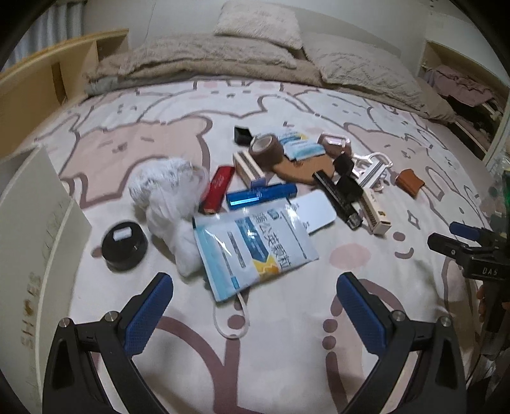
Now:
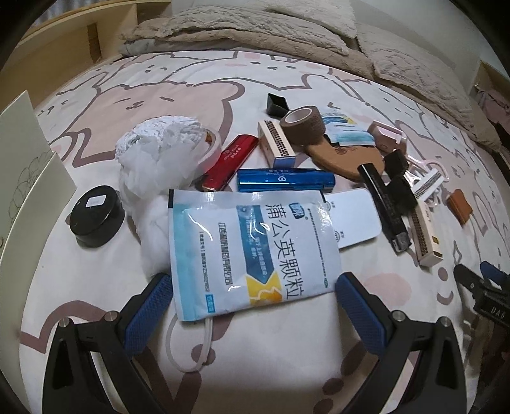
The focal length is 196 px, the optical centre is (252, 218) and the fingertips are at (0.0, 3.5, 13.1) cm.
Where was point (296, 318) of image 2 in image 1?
[292, 283]
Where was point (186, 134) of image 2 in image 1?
[181, 172]
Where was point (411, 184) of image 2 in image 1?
[358, 176]
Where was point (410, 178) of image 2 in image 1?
[357, 172]
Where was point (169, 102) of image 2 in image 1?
[151, 143]
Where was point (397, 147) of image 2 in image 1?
[344, 150]
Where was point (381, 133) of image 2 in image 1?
[329, 142]
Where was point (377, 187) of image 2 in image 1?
[328, 186]
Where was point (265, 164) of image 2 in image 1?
[244, 186]
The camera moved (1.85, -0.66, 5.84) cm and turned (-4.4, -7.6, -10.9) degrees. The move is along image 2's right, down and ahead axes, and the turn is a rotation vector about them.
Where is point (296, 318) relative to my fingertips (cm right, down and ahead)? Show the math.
In image 1: (292, 283)
Lens distortion: too large to triangulate
Depth by eye ~ 9.9 cm
Right of the camera ~ 2.5 cm
Down from the camera ~ 5.7 cm
Offset = (right, down, depth) - fingertips = (2.5, 5.7, 9.9) - (0.0, 3.5, 13.1) = (2.5, 2.2, -3.2) cm
Is that point where the fingertips would close? maybe
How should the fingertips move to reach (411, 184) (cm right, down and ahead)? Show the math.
In image 1: (358, 176)
Lens distortion: too large to triangulate
Depth by eye ~ 15.8 cm
Right of the camera ~ 17.1 cm
Down from the camera ~ -3.7 cm
Offset = (right, down, depth) - fingertips = (17.1, -3.7, 15.8) - (0.0, 3.5, 13.1) = (17.1, -7.2, 2.7) cm
Is that point where the fingertips would close? no
